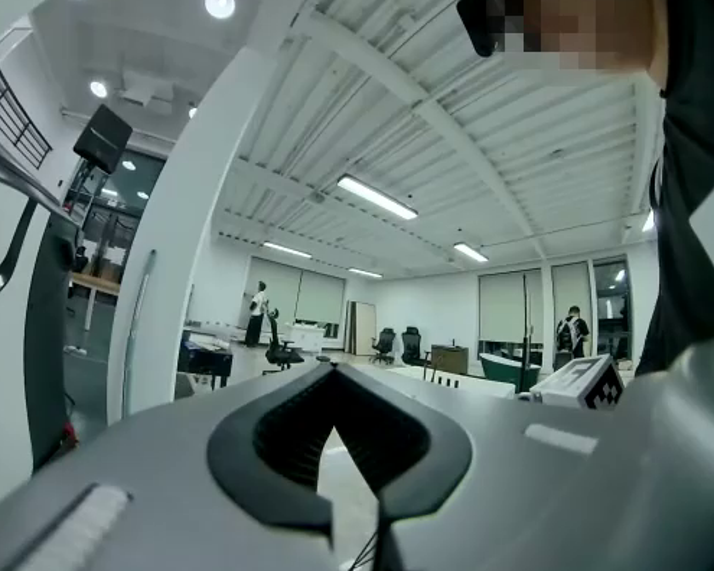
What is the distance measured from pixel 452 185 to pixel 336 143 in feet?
4.93

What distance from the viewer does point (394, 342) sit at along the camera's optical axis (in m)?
6.18

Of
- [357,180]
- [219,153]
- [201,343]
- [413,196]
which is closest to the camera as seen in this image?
[219,153]

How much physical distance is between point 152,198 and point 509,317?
237.34 inches

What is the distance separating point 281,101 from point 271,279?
178.88 inches

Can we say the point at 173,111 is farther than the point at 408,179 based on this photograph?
Yes

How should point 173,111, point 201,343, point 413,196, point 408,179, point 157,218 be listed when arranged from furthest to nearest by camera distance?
1. point 173,111
2. point 413,196
3. point 408,179
4. point 201,343
5. point 157,218

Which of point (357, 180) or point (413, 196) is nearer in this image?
point (357, 180)

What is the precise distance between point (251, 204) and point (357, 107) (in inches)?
103.47

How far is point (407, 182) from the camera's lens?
2.51 m

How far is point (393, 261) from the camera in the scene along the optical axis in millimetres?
5727

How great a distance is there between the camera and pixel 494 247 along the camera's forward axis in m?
3.97

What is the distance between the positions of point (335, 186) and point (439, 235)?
7.477 feet

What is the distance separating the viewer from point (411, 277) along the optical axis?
6.21 m

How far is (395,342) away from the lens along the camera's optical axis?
616.8cm

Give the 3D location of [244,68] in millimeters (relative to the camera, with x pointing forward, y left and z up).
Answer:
(736, 585, 1175)

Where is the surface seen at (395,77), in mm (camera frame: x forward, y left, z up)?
(1081, -308, 1387)

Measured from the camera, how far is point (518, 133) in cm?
149.2

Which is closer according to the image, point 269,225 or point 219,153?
point 219,153

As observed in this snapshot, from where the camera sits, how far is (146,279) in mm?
545

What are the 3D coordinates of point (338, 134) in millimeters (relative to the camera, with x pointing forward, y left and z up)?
(1821, 156, 1474)

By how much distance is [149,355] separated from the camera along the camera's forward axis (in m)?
0.55

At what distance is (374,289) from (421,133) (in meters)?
5.21
